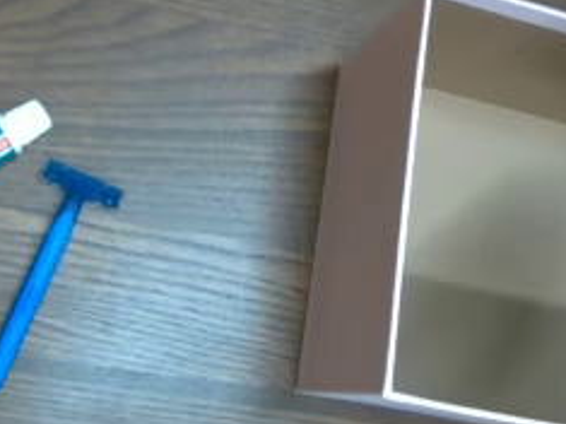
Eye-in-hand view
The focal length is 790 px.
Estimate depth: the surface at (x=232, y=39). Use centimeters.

43.2

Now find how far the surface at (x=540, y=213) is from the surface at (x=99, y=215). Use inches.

10.0

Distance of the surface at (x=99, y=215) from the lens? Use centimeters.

38.8

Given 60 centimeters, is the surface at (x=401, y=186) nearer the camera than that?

Yep.

